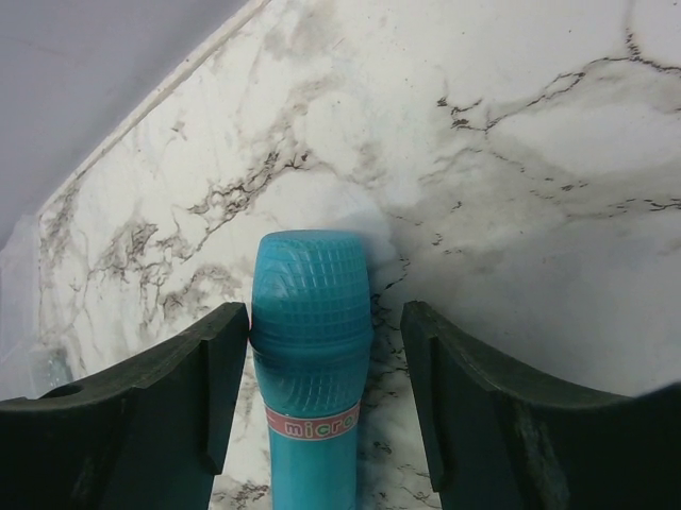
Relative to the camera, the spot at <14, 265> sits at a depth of 19.9in.
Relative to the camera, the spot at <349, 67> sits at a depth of 6.4in.
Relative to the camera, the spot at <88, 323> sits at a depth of 14.4in.
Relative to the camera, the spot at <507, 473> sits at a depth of 2.4in.
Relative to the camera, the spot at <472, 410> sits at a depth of 2.9in.
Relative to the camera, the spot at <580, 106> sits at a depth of 4.5in.
